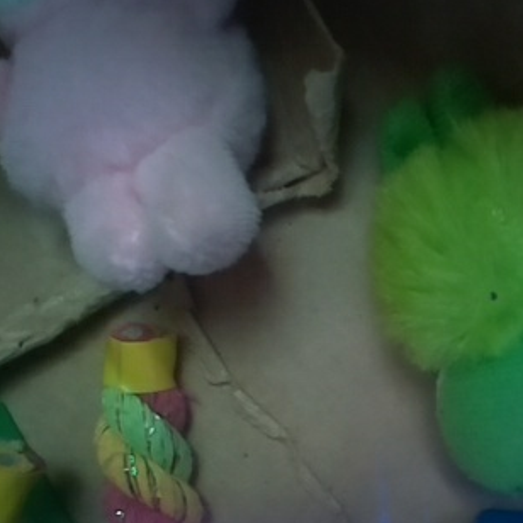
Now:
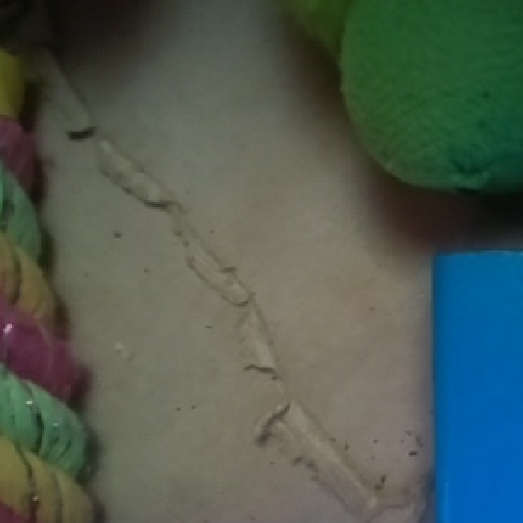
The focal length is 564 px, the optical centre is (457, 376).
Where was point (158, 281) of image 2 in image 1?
[275, 491]
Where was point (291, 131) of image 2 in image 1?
[374, 385]
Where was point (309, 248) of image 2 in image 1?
[384, 473]
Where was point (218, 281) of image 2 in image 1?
[318, 493]
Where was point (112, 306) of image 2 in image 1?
[241, 508]
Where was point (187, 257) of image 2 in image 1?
[296, 475]
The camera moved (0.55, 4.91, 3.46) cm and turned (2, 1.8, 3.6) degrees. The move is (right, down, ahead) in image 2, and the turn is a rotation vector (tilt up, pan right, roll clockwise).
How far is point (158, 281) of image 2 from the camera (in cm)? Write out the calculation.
Match in image 1: (275, 491)
Lens distortion: too large to triangulate
Estimated depth ≈ 9.1 cm
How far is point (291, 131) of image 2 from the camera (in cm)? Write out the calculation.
Match in image 1: (374, 385)
Lens distortion: small
Without the rotation = (374, 385) rotated by (-2, -1.8, -3.6) degrees = (357, 411)
Disparity in y = 411 - 131 = 280 px
Pixels from centre = 411 - 376 = 35 px
Depth = (focal length × move down - pixels from centre × move ahead) / disparity = (564 × 4.91 - 35 × 3.46) / 280 = (2769.24 - 121.1) / 280 = 2648.14 / 280 = 9.5 cm
